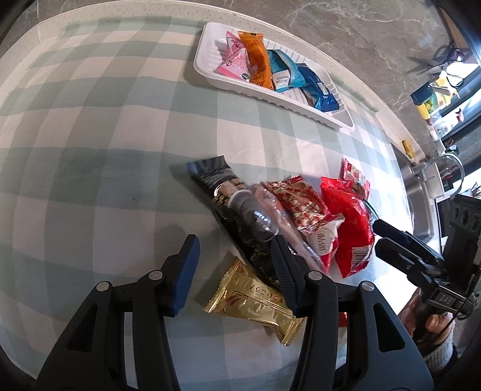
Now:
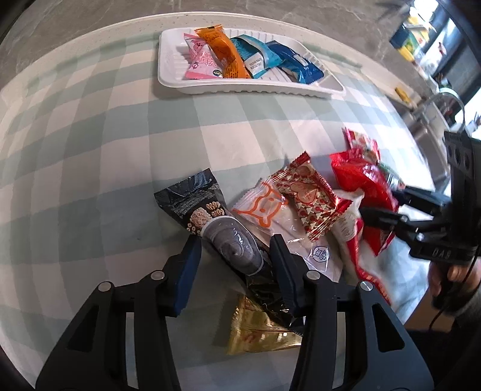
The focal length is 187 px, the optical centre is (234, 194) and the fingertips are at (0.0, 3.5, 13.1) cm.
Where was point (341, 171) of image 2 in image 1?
[328, 194]
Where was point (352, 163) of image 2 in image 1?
[341, 191]
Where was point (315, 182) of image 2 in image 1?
[308, 195]
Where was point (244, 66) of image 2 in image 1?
[271, 78]
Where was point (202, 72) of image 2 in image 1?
[232, 72]
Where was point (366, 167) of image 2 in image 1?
[353, 198]
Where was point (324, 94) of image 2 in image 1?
[334, 125]
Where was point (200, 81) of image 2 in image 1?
[229, 78]
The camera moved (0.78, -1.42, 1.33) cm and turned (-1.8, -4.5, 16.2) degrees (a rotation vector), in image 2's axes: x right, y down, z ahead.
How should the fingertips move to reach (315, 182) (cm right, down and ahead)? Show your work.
In image 1: (308, 195)
Lens distortion: small
With the camera's turn undone = (308, 195) rotated by (1.8, 4.5, -16.2) degrees = (322, 166)
Shift in y = 166 − 182 = -16 px
Pixels from centre = 166 − 194 = -28 px
Depth = (focal length × move down − pixels from centre × move ahead) ÷ shift = (187 × (-1.42) − (-28) × 1.33) ÷ (-16) = (-265.54 − (-37.24)) ÷ (-16) = -228.3 ÷ (-16) = 14.3 cm
Right of the camera ≈ 6.6 cm
Down from the camera ≈ -0.9 cm
From the fingertips = (right, down, depth) − fingertips = (6.6, -0.9, 14.3) − (0.0, 3.5, 13.1) = (6.6, -4.4, 1.2) cm
Would the fingertips close on that exact spot? no
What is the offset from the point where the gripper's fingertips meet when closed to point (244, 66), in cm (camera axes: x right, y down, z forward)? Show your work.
In image 1: (271, 78)
Lens distortion: too large to triangulate
Depth ≈ 20.2 cm
Right of the camera ≈ 1.2 cm
Down from the camera ≈ -16.5 cm
From the fingertips = (right, down, depth) − fingertips = (1.2, -16.5, 20.2) − (0.0, 3.5, 13.1) = (1.2, -20.0, 7.1) cm
Would the fingertips close on that exact spot? no
